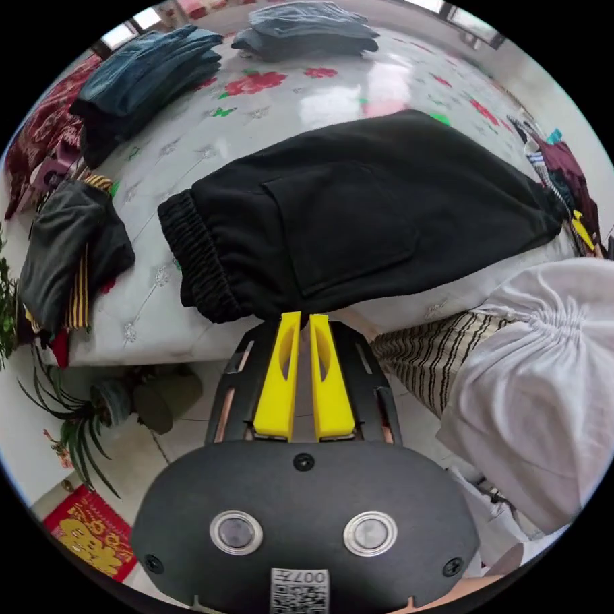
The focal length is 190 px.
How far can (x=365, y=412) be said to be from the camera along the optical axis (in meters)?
0.064

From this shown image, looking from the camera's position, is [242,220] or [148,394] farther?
[148,394]

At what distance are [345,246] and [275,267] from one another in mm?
81

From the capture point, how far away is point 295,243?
189 mm

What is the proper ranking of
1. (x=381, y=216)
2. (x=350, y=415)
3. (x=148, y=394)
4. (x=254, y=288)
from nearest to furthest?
1. (x=350, y=415)
2. (x=254, y=288)
3. (x=381, y=216)
4. (x=148, y=394)

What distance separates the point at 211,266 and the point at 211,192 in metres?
0.084

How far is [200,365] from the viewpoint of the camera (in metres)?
1.006

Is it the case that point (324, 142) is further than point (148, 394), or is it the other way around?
point (148, 394)

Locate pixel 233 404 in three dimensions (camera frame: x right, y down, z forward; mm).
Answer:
(-29, 38, 65)

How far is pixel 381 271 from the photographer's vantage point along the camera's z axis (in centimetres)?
19.8

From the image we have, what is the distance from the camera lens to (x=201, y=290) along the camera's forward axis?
0.177 metres

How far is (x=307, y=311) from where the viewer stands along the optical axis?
0.183m

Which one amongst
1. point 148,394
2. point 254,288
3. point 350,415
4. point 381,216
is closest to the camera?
point 350,415

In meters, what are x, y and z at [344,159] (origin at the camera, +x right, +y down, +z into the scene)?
(0.050, -0.205, 0.214)

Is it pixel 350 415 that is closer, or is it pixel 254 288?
pixel 350 415

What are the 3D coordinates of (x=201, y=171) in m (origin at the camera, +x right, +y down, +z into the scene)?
(-0.169, -0.216, 0.230)

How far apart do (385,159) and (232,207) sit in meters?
0.220

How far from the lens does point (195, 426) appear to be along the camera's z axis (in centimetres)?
99.3

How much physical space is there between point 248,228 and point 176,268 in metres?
0.140

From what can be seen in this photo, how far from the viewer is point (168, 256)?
0.757 ft

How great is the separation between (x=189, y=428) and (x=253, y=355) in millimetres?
1448

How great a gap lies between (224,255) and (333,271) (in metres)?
0.111

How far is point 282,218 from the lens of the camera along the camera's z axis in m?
0.184
